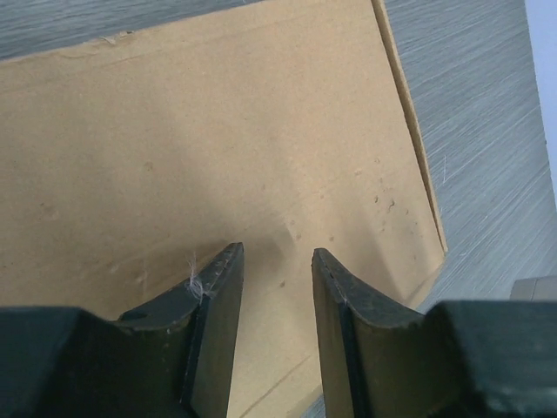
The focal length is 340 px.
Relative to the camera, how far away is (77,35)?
0.529ft

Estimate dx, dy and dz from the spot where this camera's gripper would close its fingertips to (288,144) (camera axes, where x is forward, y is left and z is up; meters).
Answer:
(0.037, -0.008, 0.053)

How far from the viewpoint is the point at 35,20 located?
153 millimetres

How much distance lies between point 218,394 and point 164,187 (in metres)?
0.087

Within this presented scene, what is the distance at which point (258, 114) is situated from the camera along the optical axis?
6.92 inches

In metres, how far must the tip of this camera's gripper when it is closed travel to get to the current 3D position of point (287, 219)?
0.039

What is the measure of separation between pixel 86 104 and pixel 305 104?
0.367 feet

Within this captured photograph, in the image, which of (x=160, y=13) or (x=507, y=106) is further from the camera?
(x=507, y=106)

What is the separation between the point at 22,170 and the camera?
0.121 meters

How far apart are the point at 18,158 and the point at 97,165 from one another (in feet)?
0.083

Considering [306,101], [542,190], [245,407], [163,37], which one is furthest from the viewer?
[542,190]

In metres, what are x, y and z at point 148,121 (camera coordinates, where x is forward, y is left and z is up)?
(0.144, 0.055, 0.038)

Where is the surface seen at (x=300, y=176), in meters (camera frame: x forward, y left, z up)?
(0.192, -0.012, 0.019)

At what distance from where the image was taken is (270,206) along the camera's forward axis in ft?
0.588

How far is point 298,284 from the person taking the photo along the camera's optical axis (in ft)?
0.623

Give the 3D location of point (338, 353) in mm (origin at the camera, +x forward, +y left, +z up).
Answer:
(79, -14, -33)

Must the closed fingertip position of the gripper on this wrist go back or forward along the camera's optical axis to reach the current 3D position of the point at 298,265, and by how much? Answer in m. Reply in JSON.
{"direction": "forward", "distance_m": 0.041}

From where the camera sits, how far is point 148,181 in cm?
14.4

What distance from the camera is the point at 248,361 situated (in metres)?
0.171

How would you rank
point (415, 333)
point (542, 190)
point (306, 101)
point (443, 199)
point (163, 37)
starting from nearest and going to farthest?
point (415, 333) → point (163, 37) → point (306, 101) → point (443, 199) → point (542, 190)

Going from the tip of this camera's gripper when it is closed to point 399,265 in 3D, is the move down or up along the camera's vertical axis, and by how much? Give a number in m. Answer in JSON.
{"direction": "down", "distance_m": 0.023}

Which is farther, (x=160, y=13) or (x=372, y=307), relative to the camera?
(x=160, y=13)

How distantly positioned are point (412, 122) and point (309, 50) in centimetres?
10.7

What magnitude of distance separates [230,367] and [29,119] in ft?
0.374

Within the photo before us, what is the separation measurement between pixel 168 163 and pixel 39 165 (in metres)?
0.047

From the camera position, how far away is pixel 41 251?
124 millimetres

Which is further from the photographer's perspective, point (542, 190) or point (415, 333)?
point (542, 190)
